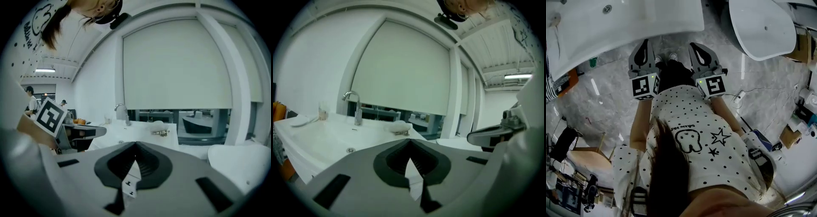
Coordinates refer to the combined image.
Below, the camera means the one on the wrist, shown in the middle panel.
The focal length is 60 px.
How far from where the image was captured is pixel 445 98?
1108mm

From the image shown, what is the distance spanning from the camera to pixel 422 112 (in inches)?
37.16

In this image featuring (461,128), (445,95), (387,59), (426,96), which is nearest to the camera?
(387,59)

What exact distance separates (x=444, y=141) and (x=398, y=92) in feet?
3.047

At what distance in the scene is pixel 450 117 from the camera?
1.069 m

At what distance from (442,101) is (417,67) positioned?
0.715 metres

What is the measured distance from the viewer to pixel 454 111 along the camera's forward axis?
3.318 feet

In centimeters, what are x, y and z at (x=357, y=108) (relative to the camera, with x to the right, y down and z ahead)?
(-41.0, 0.3, 43.1)

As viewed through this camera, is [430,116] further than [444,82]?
Yes

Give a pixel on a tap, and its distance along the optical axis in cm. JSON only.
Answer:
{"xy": [358, 116], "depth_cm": 41.1}

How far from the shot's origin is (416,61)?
836 millimetres

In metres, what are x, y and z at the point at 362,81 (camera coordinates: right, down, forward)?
(-0.555, -0.317, 0.622)

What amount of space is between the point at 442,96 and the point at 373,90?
3.553 ft

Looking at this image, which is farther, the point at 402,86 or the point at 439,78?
the point at 439,78

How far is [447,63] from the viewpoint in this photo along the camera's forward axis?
3.563 feet

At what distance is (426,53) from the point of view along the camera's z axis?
88.0 centimetres

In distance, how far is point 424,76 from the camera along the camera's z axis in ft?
2.963

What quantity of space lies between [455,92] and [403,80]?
0.974 metres
